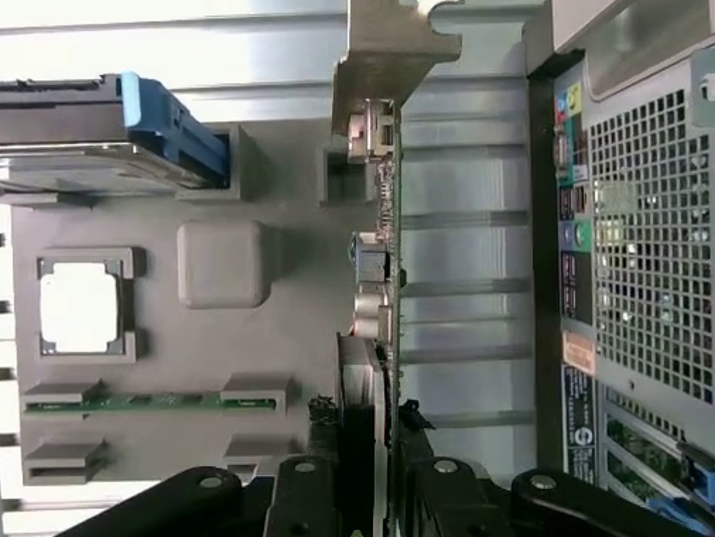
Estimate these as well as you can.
distance from camera to the surface at [626, 116]?
A. 23.7 centimeters B. 47.9 centimeters
Answer: A
If you measured straight from the surface at [674, 327] to the surface at [294, 52] with a ruler, what would you get?
A. 13.1 centimeters B. 4.0 centimeters C. 7.2 centimeters D. 23.9 centimeters
Answer: D
How far do you reckon the surface at [472, 3] is from the surface at [10, 440]?
A. 25.9 centimeters B. 37.8 centimeters
Answer: B
What's the distance to the surface at [294, 52] from the camera position?
A. 31.7 centimeters B. 10.2 centimeters C. 18.0 centimeters D. 55.9 centimeters
Answer: A
How far does the camera sit from the surface at [674, 327]?
A. 21.1 centimeters B. 14.3 centimeters
Answer: A
The surface at [215, 222] or the surface at [472, 3], which one's closer?
A. the surface at [215, 222] B. the surface at [472, 3]
Answer: A
Camera-to-surface at [10, 440] range?
A. 33.0 centimeters B. 7.7 centimeters C. 3.7 centimeters D. 15.9 centimeters
Answer: A
Can you estimate how far the surface at [215, 222] is from the surface at [136, 7]?
A. 20.9 centimeters B. 12.8 centimeters
Answer: A
